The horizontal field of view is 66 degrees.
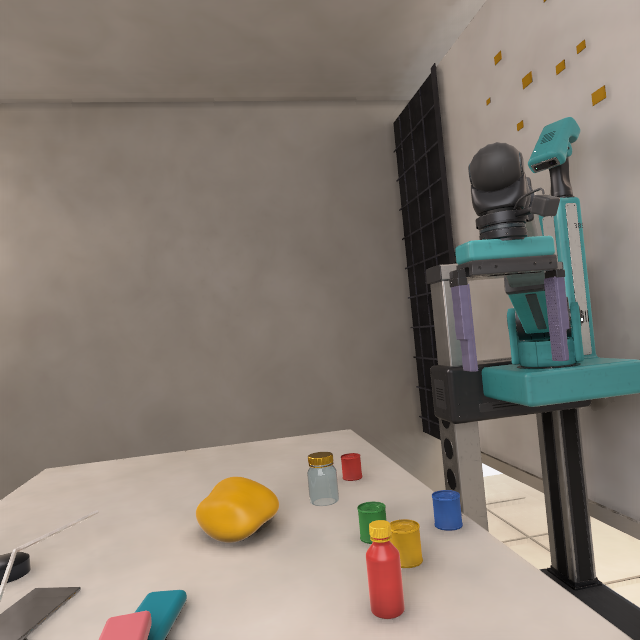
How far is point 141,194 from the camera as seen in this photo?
2923 mm

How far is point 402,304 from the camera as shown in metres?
3.181

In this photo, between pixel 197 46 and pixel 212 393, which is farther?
pixel 212 393

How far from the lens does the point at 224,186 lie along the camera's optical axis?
3010 millimetres

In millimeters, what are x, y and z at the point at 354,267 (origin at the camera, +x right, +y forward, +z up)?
(218, 3135, 331)

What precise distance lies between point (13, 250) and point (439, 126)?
7.929 ft

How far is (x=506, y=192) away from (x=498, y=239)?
6.6 cm

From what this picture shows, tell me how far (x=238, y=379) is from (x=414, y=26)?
6.916ft

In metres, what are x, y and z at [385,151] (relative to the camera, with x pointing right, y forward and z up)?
(0.422, 3.202, 1.086)

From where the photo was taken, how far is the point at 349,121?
316.7 centimetres

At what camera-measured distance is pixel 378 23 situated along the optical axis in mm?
2393

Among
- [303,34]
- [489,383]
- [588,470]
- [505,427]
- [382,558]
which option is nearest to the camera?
[382,558]

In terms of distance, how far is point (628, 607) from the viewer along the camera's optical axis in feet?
4.715

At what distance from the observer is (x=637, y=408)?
4.808ft

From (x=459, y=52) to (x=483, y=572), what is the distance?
90.67 inches

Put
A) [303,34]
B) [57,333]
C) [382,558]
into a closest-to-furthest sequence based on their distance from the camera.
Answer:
[382,558]
[303,34]
[57,333]

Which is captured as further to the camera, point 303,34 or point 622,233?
point 303,34

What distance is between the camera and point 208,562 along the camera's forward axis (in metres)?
0.831

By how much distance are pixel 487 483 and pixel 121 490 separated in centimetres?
278.3

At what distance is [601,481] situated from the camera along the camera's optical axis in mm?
1639

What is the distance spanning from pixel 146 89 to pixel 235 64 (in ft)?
1.842

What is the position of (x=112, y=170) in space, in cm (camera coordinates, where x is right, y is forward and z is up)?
(-121.2, 289.9, 87.3)
